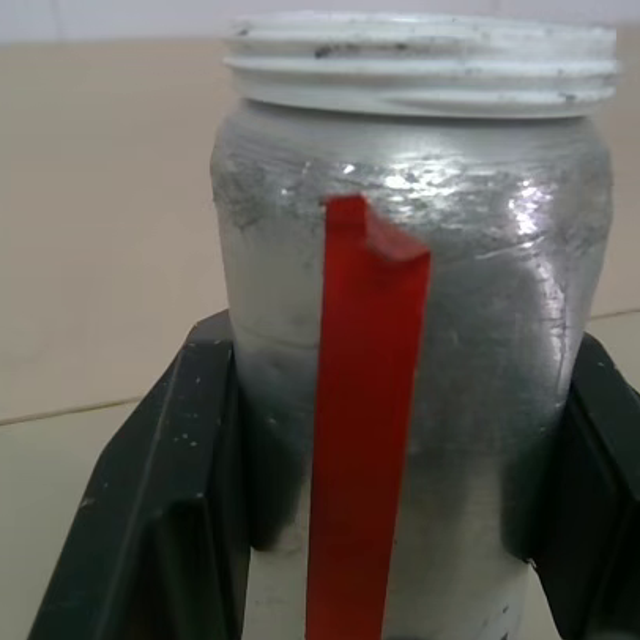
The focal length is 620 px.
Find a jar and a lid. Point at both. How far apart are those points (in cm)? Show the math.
Jar: pixel (451, 120), depth ≈ 5.8 cm
Lid: pixel (410, 65), depth ≈ 5.5 cm
Difference across the image ≈ 0.6 cm
Depth difference = 5.8 − 5.5 = 0.3 cm
Straight-line distance = √(difference across the image² + depth difference²) = √(0.6² + 0.3²) = 0.7 cm
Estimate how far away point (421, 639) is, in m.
0.07
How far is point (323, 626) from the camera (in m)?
0.07
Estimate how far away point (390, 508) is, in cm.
6.3
